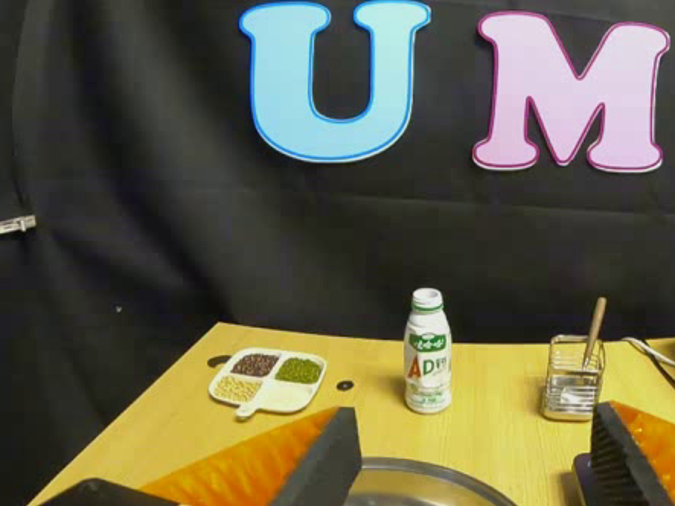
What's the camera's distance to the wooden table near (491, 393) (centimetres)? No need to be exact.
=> 67 cm.
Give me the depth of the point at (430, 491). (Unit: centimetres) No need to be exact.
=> 45 cm.
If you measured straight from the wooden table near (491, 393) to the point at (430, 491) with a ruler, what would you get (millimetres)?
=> 262 mm.
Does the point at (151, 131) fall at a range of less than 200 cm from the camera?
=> Yes.
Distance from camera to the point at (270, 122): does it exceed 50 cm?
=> Yes.
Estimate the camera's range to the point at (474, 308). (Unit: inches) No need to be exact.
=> 34 in.
